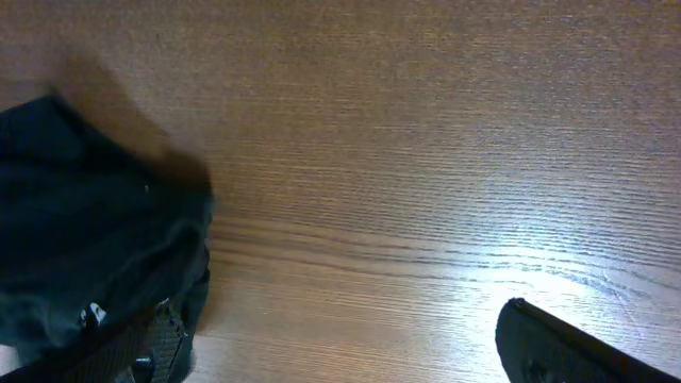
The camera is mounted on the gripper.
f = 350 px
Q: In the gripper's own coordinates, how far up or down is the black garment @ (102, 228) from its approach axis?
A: 0.026 meters down.
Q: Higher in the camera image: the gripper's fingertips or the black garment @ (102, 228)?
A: The black garment @ (102, 228).
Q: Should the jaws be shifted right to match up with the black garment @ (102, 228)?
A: No.
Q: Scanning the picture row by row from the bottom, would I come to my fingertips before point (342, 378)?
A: No.
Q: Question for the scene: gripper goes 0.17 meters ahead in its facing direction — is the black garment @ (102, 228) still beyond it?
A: No.
